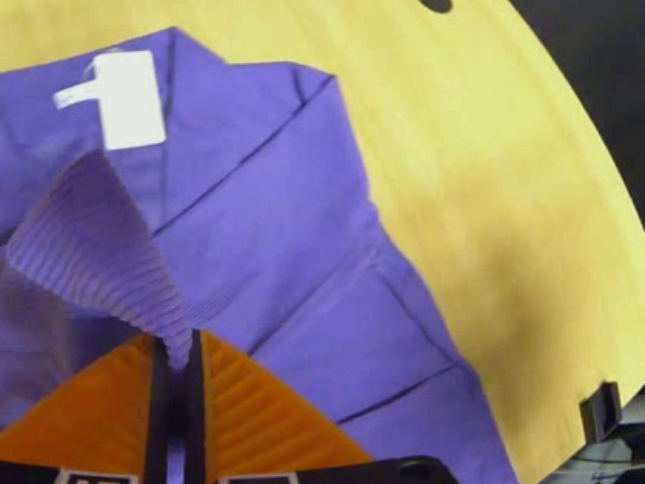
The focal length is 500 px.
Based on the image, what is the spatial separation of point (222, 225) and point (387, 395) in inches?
8.78

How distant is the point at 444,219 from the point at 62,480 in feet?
1.520

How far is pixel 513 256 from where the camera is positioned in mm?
521

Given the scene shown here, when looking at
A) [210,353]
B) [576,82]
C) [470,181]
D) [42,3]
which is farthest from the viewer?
[576,82]

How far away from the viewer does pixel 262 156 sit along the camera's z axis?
0.429m

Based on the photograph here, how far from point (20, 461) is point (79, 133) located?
1.163 ft

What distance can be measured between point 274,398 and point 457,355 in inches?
14.91

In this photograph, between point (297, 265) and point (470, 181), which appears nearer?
point (297, 265)

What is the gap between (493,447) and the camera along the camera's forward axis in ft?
1.482

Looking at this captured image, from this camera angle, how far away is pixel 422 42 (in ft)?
1.780

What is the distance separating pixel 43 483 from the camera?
2.54 inches

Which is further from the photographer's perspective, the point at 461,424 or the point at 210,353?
the point at 461,424

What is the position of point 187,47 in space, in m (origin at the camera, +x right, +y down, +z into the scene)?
(-0.122, -0.207, 0.416)

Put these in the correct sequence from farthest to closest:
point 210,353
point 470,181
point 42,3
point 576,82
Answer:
point 576,82 > point 470,181 > point 42,3 > point 210,353

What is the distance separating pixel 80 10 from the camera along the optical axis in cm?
39.3

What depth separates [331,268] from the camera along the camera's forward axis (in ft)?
1.402

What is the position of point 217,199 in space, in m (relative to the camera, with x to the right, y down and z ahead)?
(-0.084, -0.038, 0.390)

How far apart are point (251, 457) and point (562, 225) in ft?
1.867

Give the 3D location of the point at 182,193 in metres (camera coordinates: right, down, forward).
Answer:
(-0.111, -0.043, 0.379)

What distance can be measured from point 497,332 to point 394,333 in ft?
0.439

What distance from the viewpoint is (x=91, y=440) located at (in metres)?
0.087

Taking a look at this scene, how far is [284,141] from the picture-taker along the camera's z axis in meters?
0.442

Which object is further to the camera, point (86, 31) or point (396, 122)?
point (396, 122)
